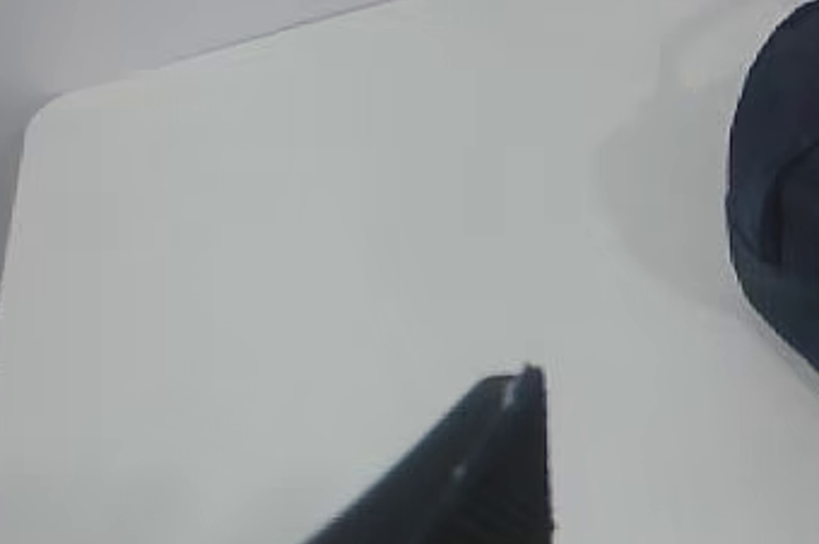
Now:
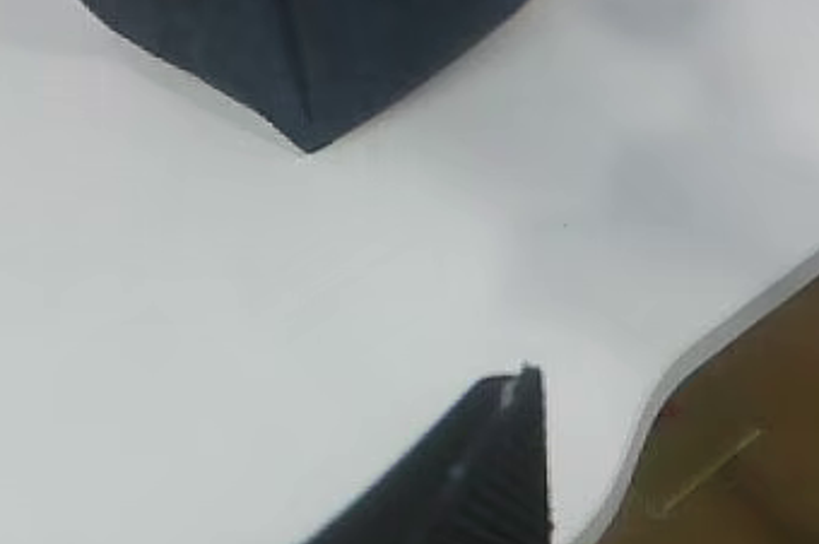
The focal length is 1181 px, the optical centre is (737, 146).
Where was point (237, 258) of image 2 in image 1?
[813, 508]
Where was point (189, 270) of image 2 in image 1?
[780, 507]
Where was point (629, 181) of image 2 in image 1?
out of view
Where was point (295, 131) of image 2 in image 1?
out of view
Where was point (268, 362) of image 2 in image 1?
out of view
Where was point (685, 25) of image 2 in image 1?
out of view
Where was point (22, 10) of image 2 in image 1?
[688, 260]
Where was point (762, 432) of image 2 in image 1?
out of view
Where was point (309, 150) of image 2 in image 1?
out of view
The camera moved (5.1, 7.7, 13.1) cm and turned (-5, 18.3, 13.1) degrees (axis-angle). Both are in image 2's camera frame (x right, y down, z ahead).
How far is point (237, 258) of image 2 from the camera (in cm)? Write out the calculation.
Match in image 1: (813, 508)
Lens distortion: small
Corrected for the turn = (813, 508) rotated by (5, -18.3, -13.1) degrees = (505, 421)
Shift in x = 505 - 237 = 268 px
Pixels from centre = 505 - 737 = -232 px
Depth = (focal length * move right - pixels from centre * move ahead) / shift = (1181 * 5.1 - (-232) * 13.1) / 268 = (6023.1 - (-3039.2)) / 268 = 9062.3 / 268 = 33.8 cm
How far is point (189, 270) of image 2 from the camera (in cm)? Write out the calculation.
Match in image 1: (780, 507)
Lens distortion: small
Corrected for the turn = (780, 507) rotated by (5, -18.3, -13.1) degrees = (472, 430)
Shift in x = 472 - 189 = 283 px
Pixels from centre = 472 - 737 = -265 px
Depth = (focal length * move right - pixels from centre * move ahead) / shift = (1181 * 5.1 - (-265) * 13.1) / 283 = (6023.1 - (-3471.5)) / 283 = 9494.6 / 283 = 33.5 cm
